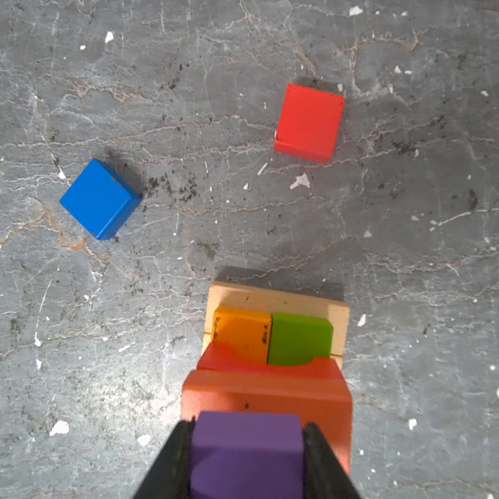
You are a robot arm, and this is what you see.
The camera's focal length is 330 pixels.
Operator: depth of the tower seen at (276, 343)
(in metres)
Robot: 0.156 m
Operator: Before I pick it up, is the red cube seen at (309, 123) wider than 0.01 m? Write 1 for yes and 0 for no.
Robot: 1
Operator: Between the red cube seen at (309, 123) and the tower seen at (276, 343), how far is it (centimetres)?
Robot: 10.4 cm
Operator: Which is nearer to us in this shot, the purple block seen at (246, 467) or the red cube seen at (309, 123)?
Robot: the purple block
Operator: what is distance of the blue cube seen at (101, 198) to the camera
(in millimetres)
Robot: 173 mm
